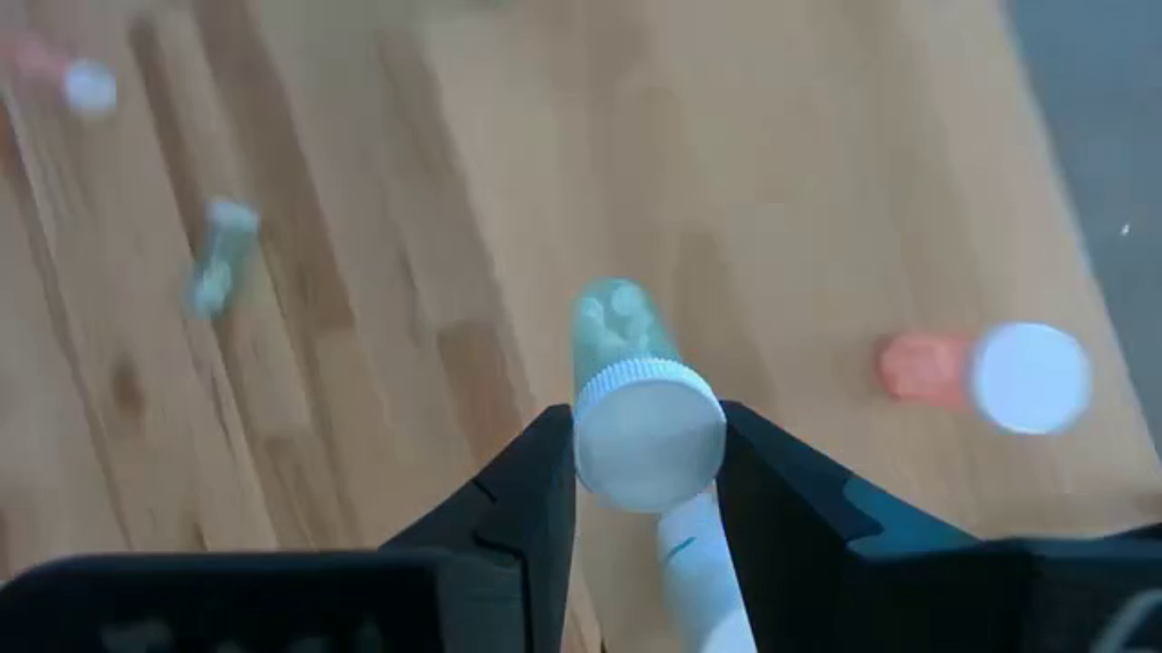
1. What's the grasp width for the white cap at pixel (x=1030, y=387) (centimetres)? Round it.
3 centimetres
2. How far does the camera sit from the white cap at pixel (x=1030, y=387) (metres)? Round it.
0.14 metres
